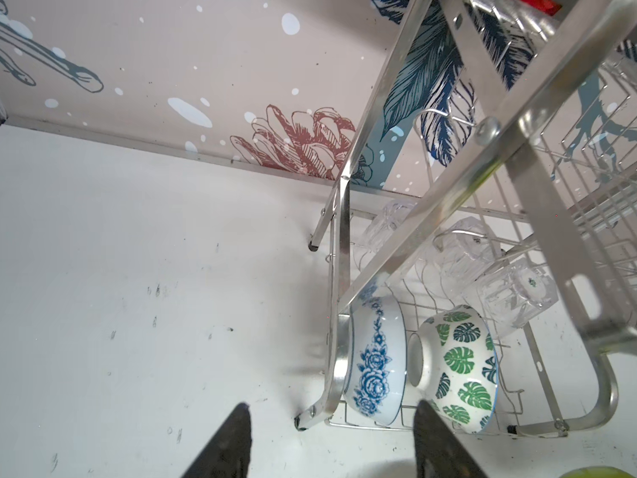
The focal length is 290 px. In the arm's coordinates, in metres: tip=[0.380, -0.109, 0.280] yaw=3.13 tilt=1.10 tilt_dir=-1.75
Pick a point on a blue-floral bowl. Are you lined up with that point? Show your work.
Blue-floral bowl: pixel (376, 380)
Going straight down, the gripper lands at: (247, 450)
Error right in the image: about 0.086 m
Error up in the image: about 0.041 m
Image right, in the arm's axes = (cos(yaw), sin(yaw)) = (cos(3.13), sin(3.13)) = (-1.000, 0.012)
Image up, in the arm's axes = (-sin(yaw), cos(yaw)) = (-0.012, -1.000)
Move = error right * image right + error up * image up = 0.086 * (-1.000, 0.012) + 0.041 * (-0.012, -1.000) = (-0.086, -0.040) m
Goal = tip + move = (0.380, -0.109) + (-0.086, -0.040) = (0.294, -0.149) m
Distance to move = sqrt((-0.086)^2 + (-0.040)^2) = 0.095 m
Lined up (within 0.02 m)? 0.095 >= 0.02, so no
